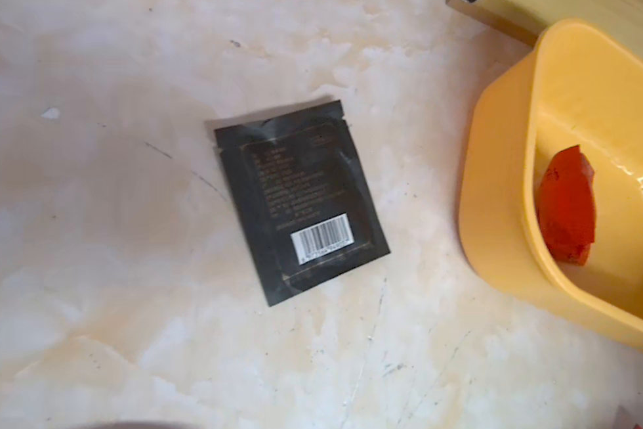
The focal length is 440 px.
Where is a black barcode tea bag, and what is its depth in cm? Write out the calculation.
Location: (300, 200)
Edge pixels: (273, 110), (328, 279)
Apparent size = sqrt((328 - 273)**2 + (279 - 110)**2) = 178 px
Actual size ~ 9.0 cm
Depth = focal length * actual size / apparent size = 440 * 9.0 / 178 = 22.2 cm
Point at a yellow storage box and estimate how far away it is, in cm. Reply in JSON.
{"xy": [504, 131], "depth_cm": 24.9}
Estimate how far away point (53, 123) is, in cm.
19.9
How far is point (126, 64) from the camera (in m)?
0.217
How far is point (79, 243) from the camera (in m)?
0.196
